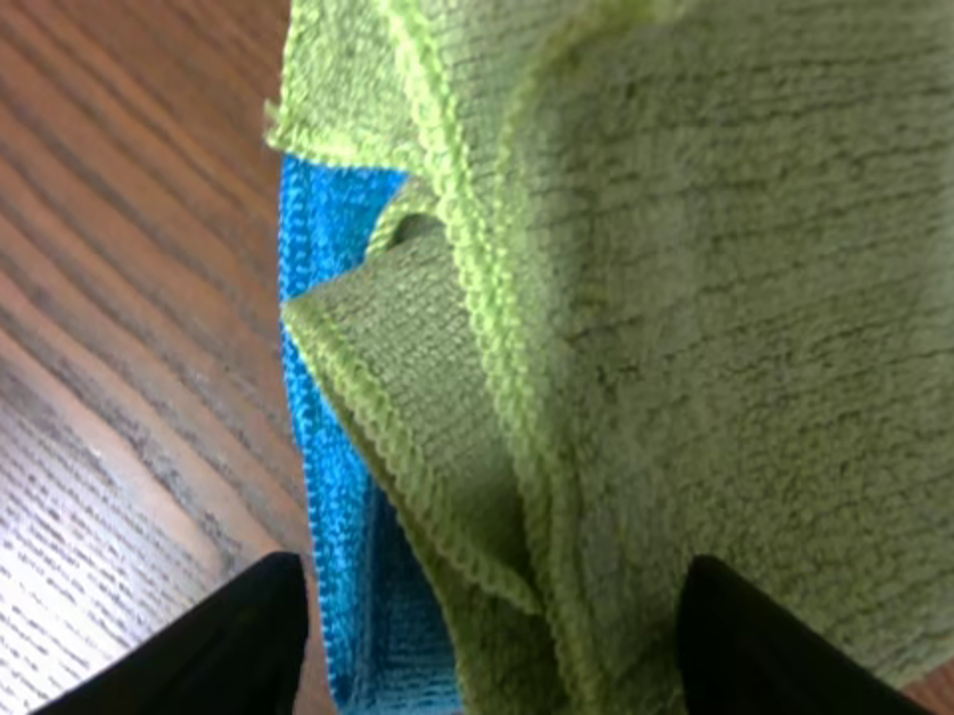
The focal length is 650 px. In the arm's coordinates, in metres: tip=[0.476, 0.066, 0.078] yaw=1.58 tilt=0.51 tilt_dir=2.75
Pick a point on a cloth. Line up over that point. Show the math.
Cloth: pixel (388, 646)
Going straight down, the gripper lands at: (480, 586)
Error right in the picture ≈ -0.012 m
Error up in the picture ≈ -0.017 m
Picture right, in the arm's axes = (cos(yaw), sin(yaw)) = (cos(1.58), sin(1.58)) = (-0.009, 1.000)
Picture up, in the arm's axes = (-sin(yaw), cos(yaw)) = (-1.000, -0.009)
Move = error right · picture right + error up · picture up = -0.012 · (-0.009, 1.000) + (-0.017) · (-1.000, -0.009) = (0.017, -0.012) m
Goal = tip + move = (0.476, 0.066) + (0.017, -0.012) = (0.493, 0.054) m
Distance to move = √(0.017² + (-0.012)²) = 0.021 m
Already lined up (within 0.02 m)? 0.021 ≥ 0.02, so no
